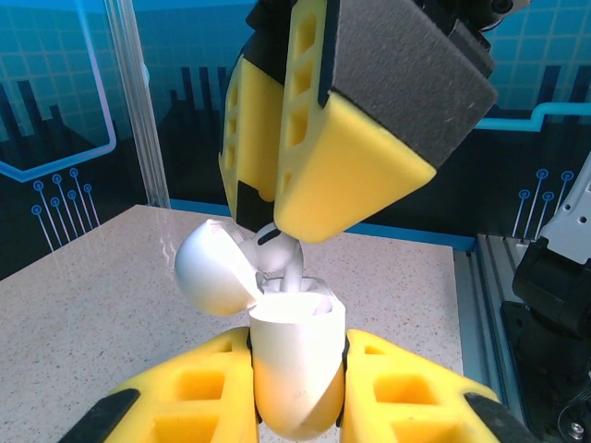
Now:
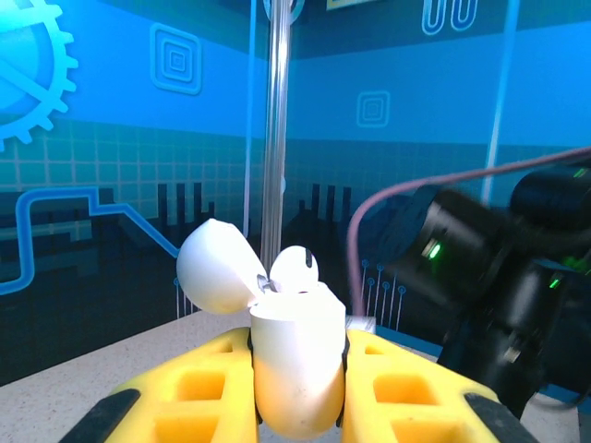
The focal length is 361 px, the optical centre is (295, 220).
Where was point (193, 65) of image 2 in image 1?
out of view
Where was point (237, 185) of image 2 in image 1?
[85, 80]
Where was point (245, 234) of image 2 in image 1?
[112, 141]
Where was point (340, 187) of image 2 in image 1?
[213, 68]
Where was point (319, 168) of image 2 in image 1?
[185, 47]
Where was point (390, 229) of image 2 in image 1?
moved
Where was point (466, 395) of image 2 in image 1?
on the gripper
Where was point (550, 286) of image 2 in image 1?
moved
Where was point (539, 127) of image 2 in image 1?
out of view
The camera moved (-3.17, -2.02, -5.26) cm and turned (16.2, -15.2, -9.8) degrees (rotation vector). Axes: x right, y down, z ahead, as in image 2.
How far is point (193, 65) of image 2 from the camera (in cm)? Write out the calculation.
Same point in image 1: out of view, so can't triangulate
Depth ≈ 73.1 cm
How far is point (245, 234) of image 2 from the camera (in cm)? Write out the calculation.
Same point in image 1: (112, 141)
Lens distortion: small
Without the rotation = (112, 141) rotated by (-16.2, 15.2, 9.8) degrees = (229, 228)
Disparity in x = 229 − 245 = -16 px
Pixels from centre = 229 − 295 = -66 px
Depth = (focal length × move right − pixels from centre × move ahead) / disparity = (361 × (-3.17) − (-66) × (-5.26)) / (-16) = (-1144.37 − 347.16) / (-16) = -1491.53 / (-16) = 93.2 cm
